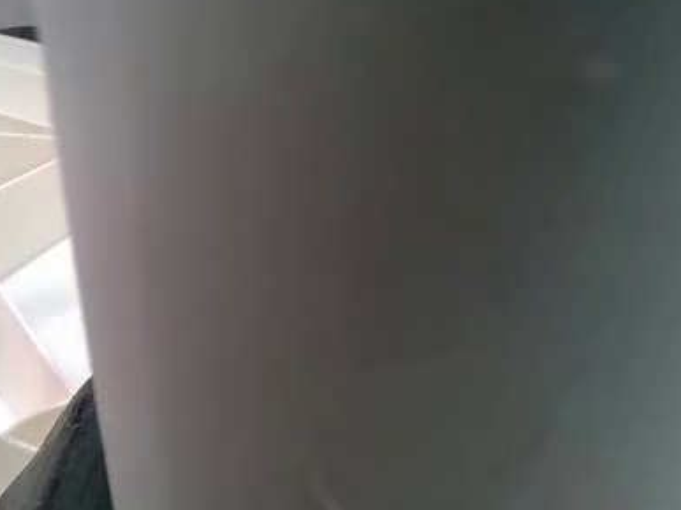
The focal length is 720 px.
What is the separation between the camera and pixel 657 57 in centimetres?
4.7

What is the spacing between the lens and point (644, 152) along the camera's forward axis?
4.9 cm

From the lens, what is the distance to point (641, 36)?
46 millimetres

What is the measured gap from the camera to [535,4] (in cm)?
4.5

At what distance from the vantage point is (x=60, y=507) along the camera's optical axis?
5.8cm

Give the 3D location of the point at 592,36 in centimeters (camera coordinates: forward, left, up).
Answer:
(4.6, -1.5, 1.3)

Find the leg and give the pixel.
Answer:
(403, 255)

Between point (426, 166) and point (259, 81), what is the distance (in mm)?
12

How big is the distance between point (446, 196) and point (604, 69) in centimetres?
1.2

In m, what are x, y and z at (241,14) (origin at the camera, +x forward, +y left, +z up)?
(0.046, 0.006, 0.015)

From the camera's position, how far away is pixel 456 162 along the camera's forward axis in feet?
0.156

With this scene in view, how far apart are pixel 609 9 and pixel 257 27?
0.070 feet

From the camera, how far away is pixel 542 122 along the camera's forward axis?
4.7 cm

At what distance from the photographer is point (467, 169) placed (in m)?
0.048
